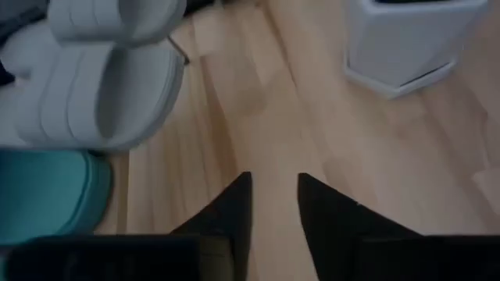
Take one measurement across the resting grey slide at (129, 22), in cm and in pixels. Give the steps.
True span ≈ 12.7 cm
Edge pixels: (49, 22), (179, 22)
Span in pixels = 179 - 49 = 130 px
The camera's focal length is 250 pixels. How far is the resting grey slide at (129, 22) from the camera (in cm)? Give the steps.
Distance from the camera = focal length × true span / span in pixels = 250 × 12.7 / 130 = 24.4 cm
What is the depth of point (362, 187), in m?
0.293
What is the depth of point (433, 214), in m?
0.261
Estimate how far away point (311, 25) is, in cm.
39.7
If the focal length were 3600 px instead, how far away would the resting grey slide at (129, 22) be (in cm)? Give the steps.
Distance from the camera = focal length × true span / span in pixels = 3600 × 12.7 / 130 = 351.7 cm
